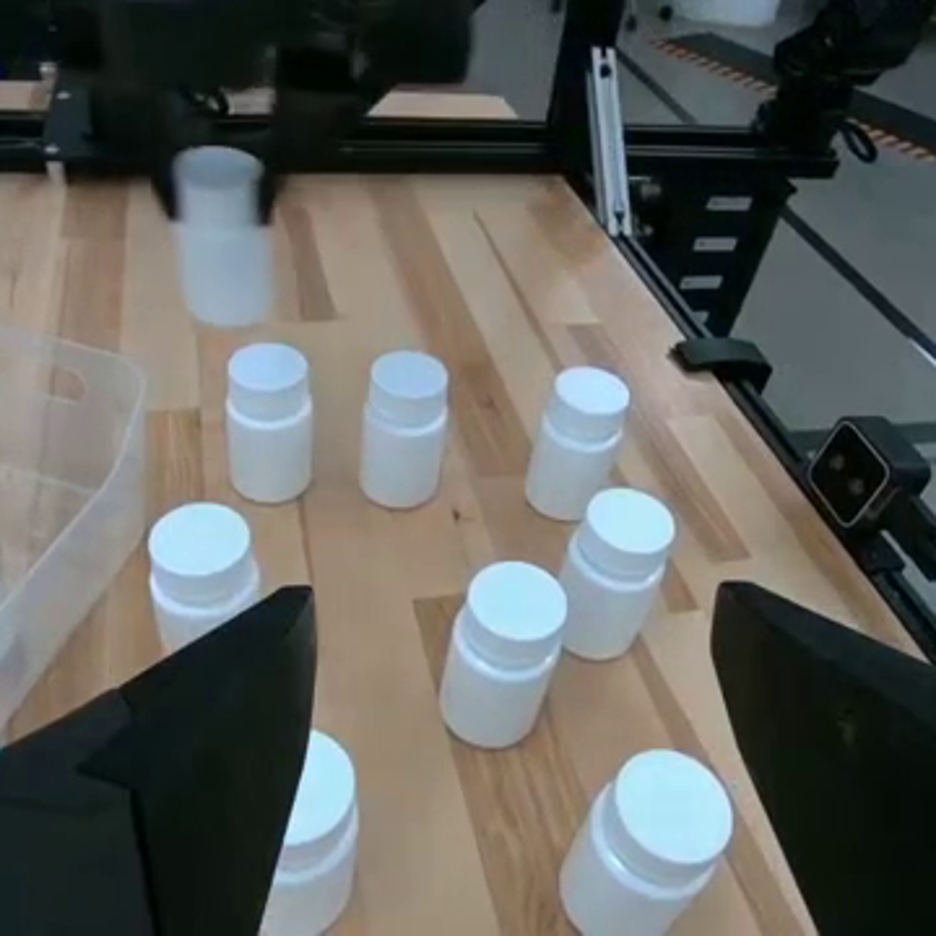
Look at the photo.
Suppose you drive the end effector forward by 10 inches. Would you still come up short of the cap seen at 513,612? No
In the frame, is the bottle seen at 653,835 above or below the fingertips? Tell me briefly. The bottle seen at 653,835 appears below the fingertips in the frame.
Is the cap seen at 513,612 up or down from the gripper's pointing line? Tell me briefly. Move the gripper down.
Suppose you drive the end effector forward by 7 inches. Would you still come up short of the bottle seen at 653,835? No
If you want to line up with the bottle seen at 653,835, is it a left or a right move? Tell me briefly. I'm going with right.
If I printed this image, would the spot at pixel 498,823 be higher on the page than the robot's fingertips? No.
